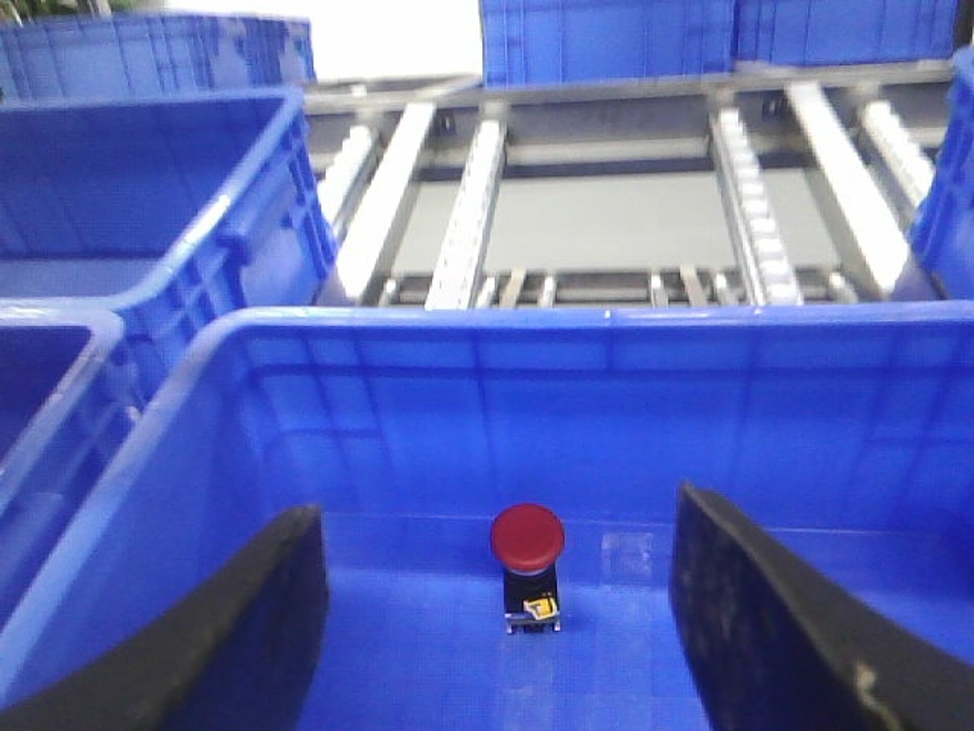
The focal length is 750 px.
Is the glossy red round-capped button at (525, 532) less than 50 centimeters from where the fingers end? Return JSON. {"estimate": true}
